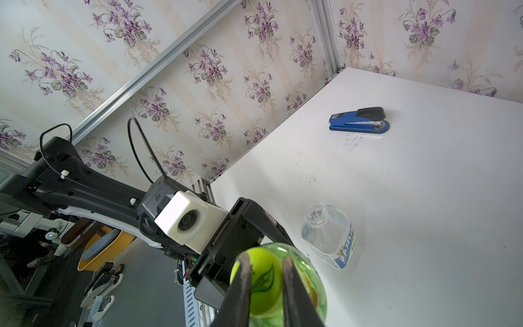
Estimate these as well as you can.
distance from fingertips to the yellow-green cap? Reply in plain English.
My estimate: 0.6 cm.
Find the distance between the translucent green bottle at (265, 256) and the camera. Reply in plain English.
The depth is 9.6 cm.
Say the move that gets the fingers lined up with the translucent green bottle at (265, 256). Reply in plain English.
Go 0.1 cm to the right and 0.4 cm up.
